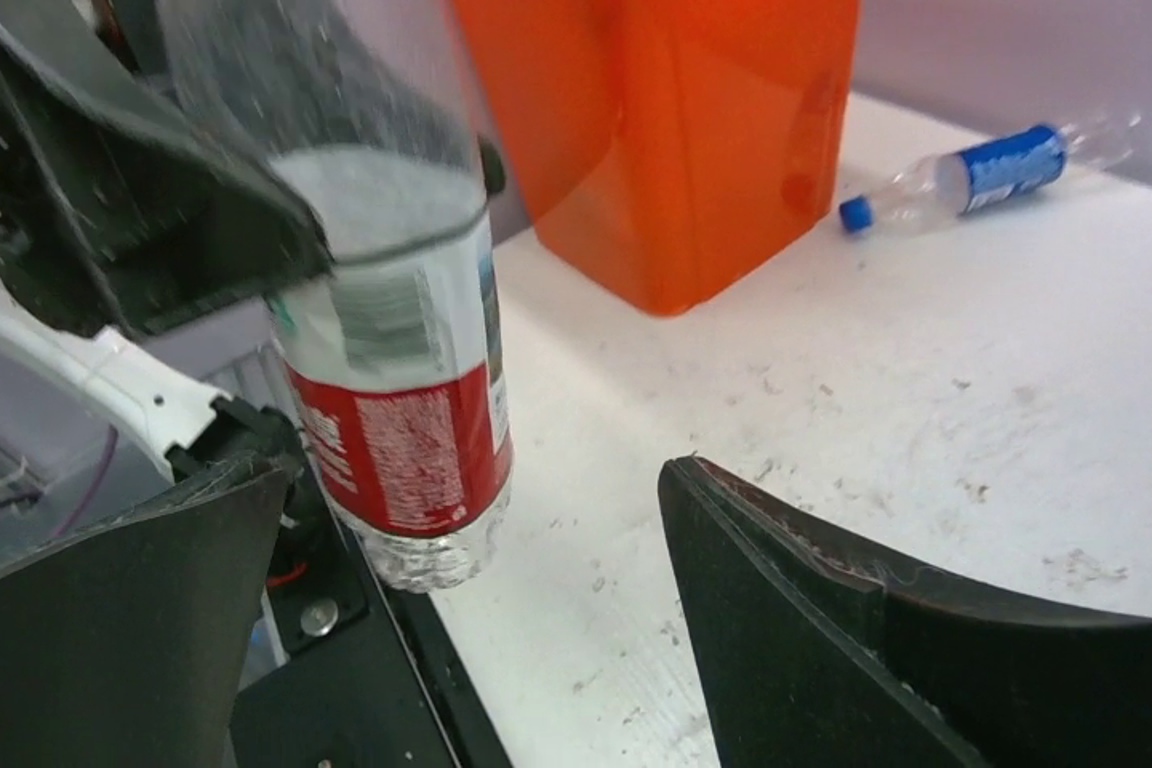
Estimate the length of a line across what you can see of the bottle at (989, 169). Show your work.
Real size ≈ 5.2 cm
Edges: (980, 144), (1000, 200)
Size in the image = sqrt((1000 - 980)^2 + (200 - 144)^2) = 59 px
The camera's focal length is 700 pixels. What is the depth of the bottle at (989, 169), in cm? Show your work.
Depth = focal length * real size / size in the image = 700 * 5.2 / 59 = 61.7 cm
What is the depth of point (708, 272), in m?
0.626
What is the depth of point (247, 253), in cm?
15.1
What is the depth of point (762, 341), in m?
0.596
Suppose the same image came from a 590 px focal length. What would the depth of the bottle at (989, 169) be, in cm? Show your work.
Depth = focal length * real size / size in the image = 590 * 5.2 / 59 = 52.0 cm
